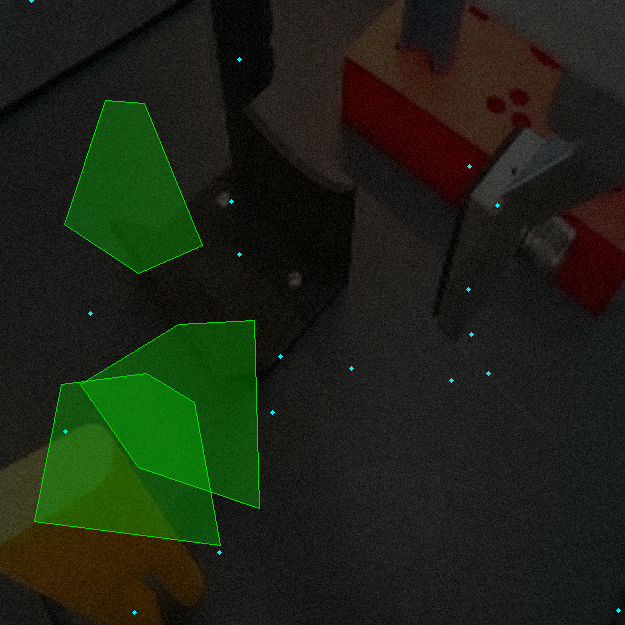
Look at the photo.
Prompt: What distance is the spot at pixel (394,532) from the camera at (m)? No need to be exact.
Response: 0.28

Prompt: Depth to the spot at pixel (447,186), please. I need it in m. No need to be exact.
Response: 0.37

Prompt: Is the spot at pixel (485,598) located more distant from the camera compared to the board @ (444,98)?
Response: No.

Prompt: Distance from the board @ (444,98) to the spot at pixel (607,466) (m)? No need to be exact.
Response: 0.21

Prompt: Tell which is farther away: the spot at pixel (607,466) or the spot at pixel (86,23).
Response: spot at pixel (86,23)

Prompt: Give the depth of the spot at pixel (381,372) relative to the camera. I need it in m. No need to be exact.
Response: 0.32

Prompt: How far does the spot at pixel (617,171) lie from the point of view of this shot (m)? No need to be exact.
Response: 0.09

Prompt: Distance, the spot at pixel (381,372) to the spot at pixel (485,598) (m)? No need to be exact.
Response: 0.11

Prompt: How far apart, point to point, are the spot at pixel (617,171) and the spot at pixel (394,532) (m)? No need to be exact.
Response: 0.22

